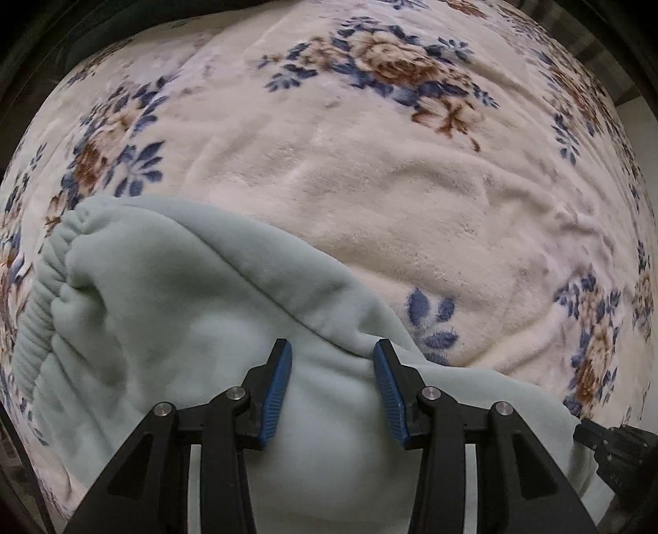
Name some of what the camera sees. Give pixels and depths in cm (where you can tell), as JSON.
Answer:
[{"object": "floral blanket", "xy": [411, 197], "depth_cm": 14.7}, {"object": "pale green pants", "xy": [172, 328], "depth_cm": 10.0}, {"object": "ribbed elastic waistband", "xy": [37, 311]}]

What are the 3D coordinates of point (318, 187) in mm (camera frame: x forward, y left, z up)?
(139, 8, 53)

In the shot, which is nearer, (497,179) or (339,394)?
(339,394)

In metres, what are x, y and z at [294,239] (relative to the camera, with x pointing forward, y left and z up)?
(0.112, 0.017, 0.018)

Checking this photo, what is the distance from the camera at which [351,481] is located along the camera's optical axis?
0.088 meters

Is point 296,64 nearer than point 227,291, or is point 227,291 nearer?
point 227,291

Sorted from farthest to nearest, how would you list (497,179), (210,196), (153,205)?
1. (497,179)
2. (210,196)
3. (153,205)

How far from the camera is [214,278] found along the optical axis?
10.6 centimetres

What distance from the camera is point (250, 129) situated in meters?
0.140

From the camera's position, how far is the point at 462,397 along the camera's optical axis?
0.101m

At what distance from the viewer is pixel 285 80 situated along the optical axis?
0.488ft

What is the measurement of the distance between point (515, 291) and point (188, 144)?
0.254m

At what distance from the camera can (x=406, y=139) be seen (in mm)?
151

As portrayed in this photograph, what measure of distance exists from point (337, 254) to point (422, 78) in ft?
0.611

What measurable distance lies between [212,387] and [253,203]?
0.098 meters

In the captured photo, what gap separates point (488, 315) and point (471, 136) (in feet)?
0.469

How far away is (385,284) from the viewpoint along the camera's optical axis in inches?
5.39

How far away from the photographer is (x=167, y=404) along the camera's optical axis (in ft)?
0.210
